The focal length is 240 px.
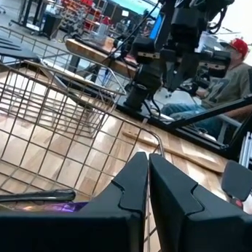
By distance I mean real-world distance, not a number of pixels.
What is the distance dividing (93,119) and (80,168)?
18.2 cm

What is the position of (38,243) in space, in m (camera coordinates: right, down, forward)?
(-0.014, 0.018, 0.036)

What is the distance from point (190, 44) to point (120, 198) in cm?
41.8

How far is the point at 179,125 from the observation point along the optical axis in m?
0.902

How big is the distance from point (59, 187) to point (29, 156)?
8.0 cm

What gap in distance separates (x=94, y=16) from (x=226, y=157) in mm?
3239

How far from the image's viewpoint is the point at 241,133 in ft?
2.732

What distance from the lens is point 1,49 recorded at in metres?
0.388

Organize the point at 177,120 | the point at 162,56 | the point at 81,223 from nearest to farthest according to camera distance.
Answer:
the point at 81,223 → the point at 162,56 → the point at 177,120

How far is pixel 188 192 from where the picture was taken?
6.9cm

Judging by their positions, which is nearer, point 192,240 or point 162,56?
point 192,240

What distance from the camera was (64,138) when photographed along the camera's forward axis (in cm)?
47.6

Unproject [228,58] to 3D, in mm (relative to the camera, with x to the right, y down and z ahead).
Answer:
(197, -130, 451)

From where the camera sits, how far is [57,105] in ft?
1.804

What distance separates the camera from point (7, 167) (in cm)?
34.3

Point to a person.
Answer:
(234, 70)

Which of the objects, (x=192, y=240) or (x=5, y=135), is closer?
(x=192, y=240)

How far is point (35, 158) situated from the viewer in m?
0.387
